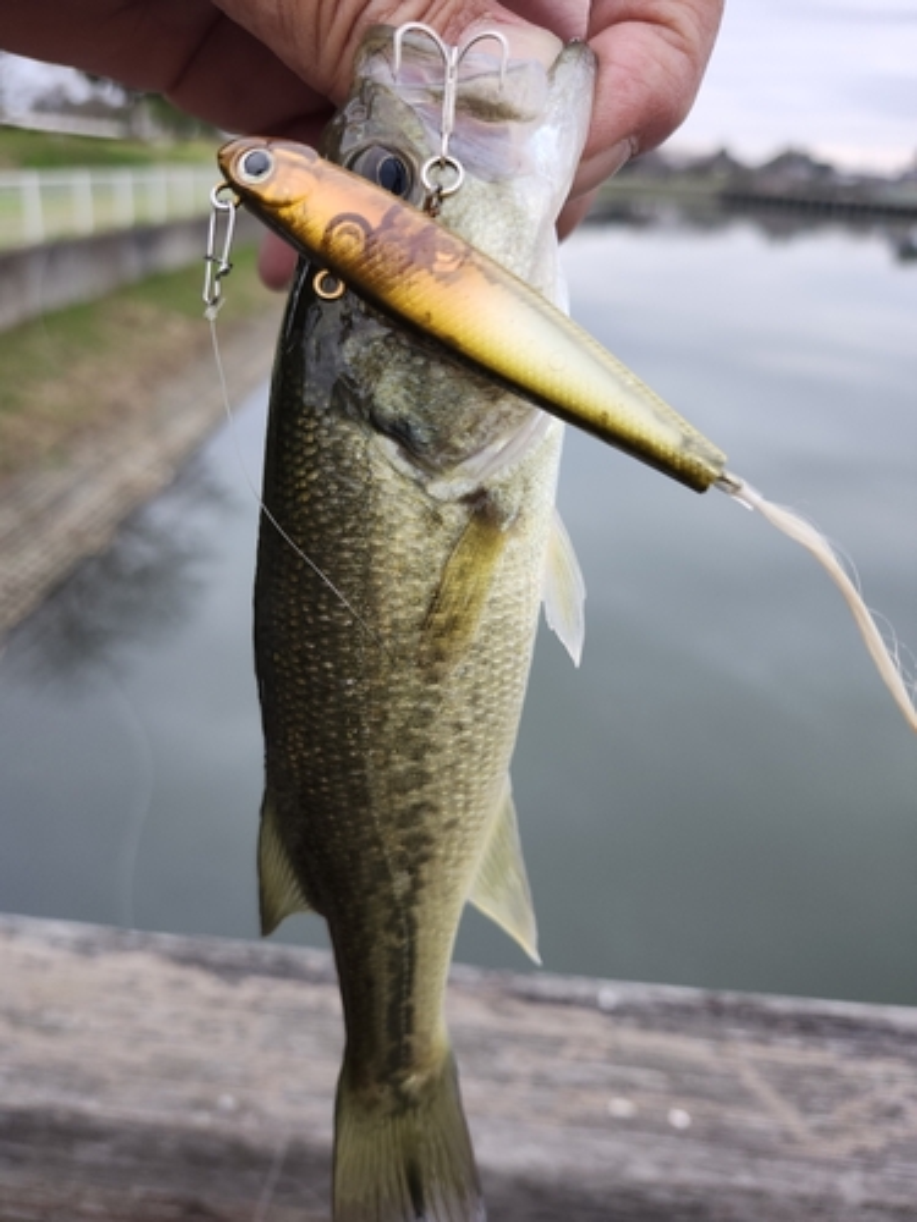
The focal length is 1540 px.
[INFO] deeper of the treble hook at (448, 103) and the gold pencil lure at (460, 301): The treble hook
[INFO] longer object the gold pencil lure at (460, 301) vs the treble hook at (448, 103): The gold pencil lure
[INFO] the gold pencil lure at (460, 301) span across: 15 millimeters
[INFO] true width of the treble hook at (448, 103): 20 millimeters
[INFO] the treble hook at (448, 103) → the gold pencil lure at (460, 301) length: 59 millimeters
